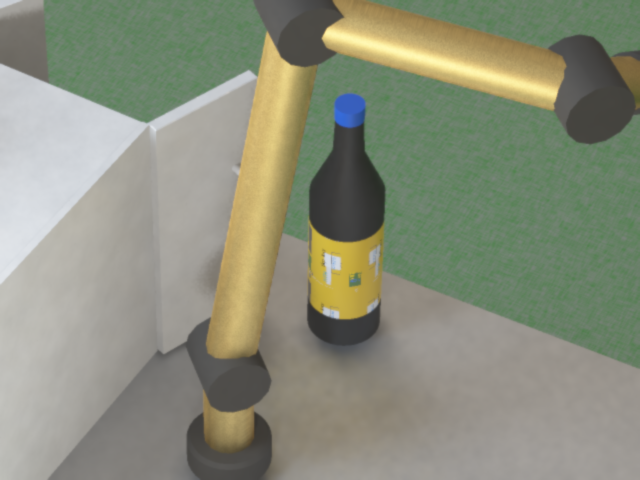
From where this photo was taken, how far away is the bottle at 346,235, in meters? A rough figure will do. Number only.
2.8
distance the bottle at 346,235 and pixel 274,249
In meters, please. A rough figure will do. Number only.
0.2
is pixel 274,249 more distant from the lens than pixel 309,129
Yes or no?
No
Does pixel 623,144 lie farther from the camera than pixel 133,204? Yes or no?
Yes
